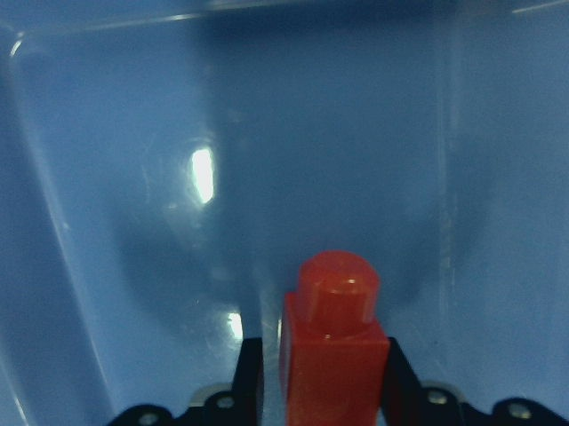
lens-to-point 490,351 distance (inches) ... 6.9
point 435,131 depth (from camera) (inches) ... 5.6
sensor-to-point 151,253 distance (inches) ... 5.8
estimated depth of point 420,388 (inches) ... 4.5
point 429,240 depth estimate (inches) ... 6.1
